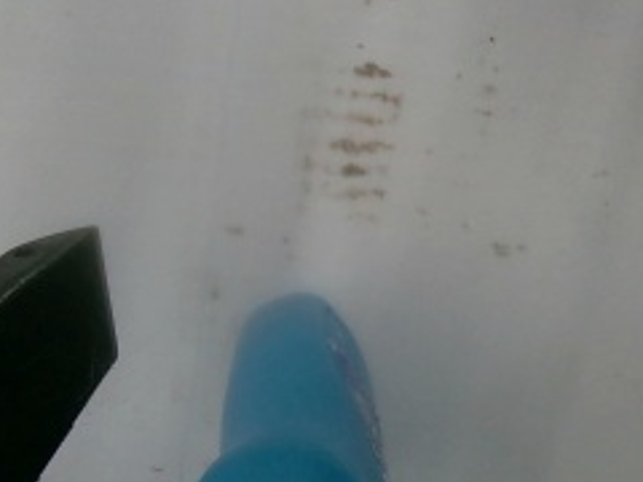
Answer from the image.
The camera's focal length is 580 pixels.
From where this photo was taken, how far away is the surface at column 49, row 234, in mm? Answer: Around 267 millimetres
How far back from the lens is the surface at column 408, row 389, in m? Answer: Around 0.286 metres
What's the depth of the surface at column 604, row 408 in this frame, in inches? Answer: Around 11.5 inches
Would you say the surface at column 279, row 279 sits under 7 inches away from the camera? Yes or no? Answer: No
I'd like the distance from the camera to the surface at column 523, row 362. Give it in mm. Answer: Around 285 millimetres
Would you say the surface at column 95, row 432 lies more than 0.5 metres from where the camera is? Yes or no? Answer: No
